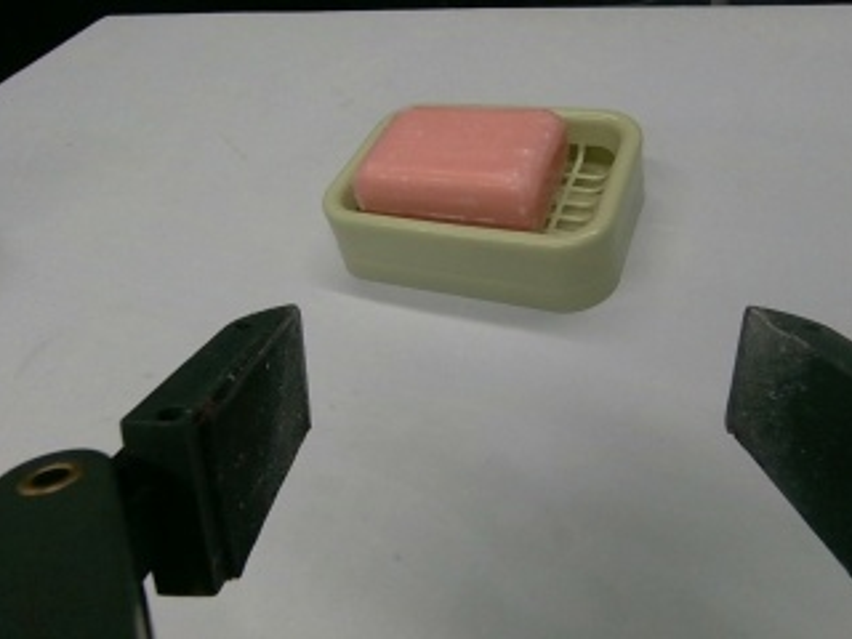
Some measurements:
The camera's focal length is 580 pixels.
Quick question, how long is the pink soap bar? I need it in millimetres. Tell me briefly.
Estimated 76 mm.
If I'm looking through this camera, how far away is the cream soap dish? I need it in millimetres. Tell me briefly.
215 mm or so.
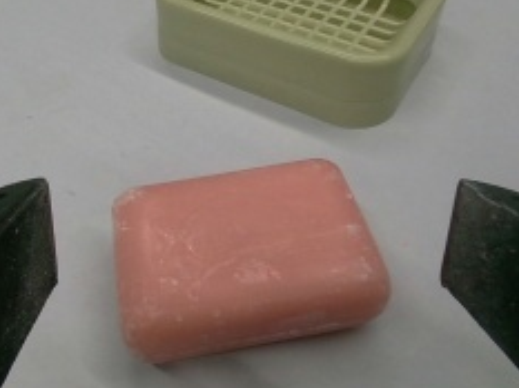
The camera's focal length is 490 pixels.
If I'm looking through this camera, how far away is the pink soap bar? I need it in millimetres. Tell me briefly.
137 mm or so.
